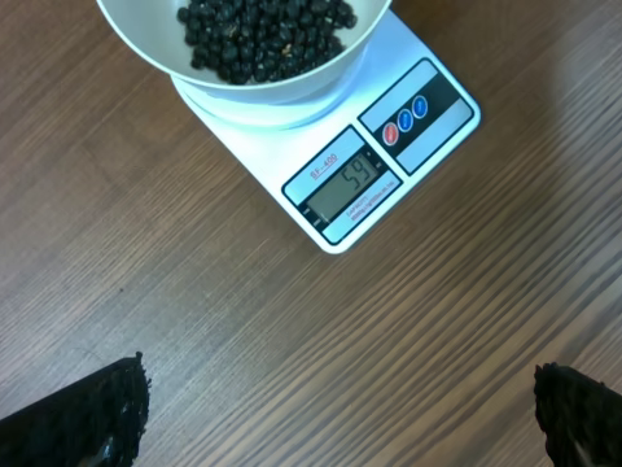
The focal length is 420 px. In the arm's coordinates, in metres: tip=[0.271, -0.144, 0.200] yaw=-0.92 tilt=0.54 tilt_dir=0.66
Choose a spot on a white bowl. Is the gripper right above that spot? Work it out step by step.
White bowl: pixel (145, 23)
Going straight down, the gripper lands at: (354, 305)
Offset right in the image: about -0.123 m
Offset up in the image: about 0.168 m
Image right, in the arm's axes = (cos(yaw), sin(yaw)) = (cos(-0.92), sin(-0.92)) = (0.606, -0.796)
Image up, in the arm's axes = (-sin(yaw), cos(yaw)) = (0.796, 0.606)
Move = offset right * image right + offset up * image up = -0.123 * (0.606, -0.796) + 0.168 * (0.796, 0.606) = (0.059, 0.200) m
Target = tip + move = (0.271, -0.144) + (0.059, 0.200) = (0.330, 0.056) m
Length of the move = sqrt(0.059^2 + 0.200^2) = 0.209 m
Lined up (within 0.02 m)? 0.209 >= 0.02, so no
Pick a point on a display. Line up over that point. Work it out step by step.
Display: pixel (355, 177)
Going straight down, the gripper lands at: (354, 305)
Offset right in the image: about 0.001 m
Offset up in the image: about 0.090 m
Image right, in the arm's axes = (cos(yaw), sin(yaw)) = (cos(-0.92), sin(-0.92)) = (0.606, -0.796)
Image up, in the arm's axes = (-sin(yaw), cos(yaw)) = (0.796, 0.606)
Move = offset right * image right + offset up * image up = 0.001 * (0.606, -0.796) + 0.090 * (0.796, 0.606) = (0.072, 0.054) m
Target = tip + move = (0.271, -0.144) + (0.072, 0.054) = (0.343, -0.090) m
Length of the move = sqrt(0.072^2 + 0.054^2) = 0.090 m
Lined up already (within 0.02 m)? 0.090 >= 0.02, so no
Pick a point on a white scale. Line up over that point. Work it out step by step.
White scale: pixel (338, 149)
Going straight down, the gripper lands at: (354, 305)
Offset right in the image: about -0.011 m
Offset up in the image: about 0.108 m
Image right, in the arm's axes = (cos(yaw), sin(yaw)) = (cos(-0.92), sin(-0.92)) = (0.606, -0.796)
Image up, in the arm's axes = (-sin(yaw), cos(yaw)) = (0.796, 0.606)
Move = offset right * image right + offset up * image up = -0.011 * (0.606, -0.796) + 0.108 * (0.796, 0.606) = (0.079, 0.074) m
Target = tip + move = (0.271, -0.144) + (0.079, 0.074) = (0.350, -0.070) m
Length of the move = sqrt(0.079^2 + 0.074^2) = 0.108 m
Lined up already (within 0.02 m)? 0.108 >= 0.02, so no
